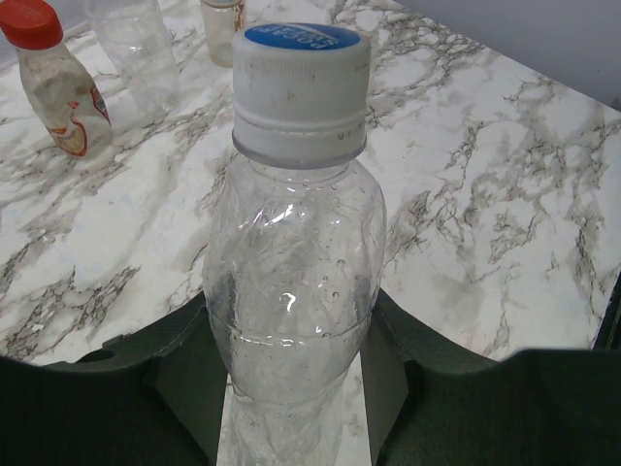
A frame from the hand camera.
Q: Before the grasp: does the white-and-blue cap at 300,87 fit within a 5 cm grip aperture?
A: Yes.
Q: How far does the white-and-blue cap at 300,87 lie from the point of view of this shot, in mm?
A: Looks like 71 mm.
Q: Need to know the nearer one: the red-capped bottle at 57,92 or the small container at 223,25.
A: The red-capped bottle sits closer.
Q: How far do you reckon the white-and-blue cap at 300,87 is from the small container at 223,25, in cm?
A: It's about 44.5 cm.
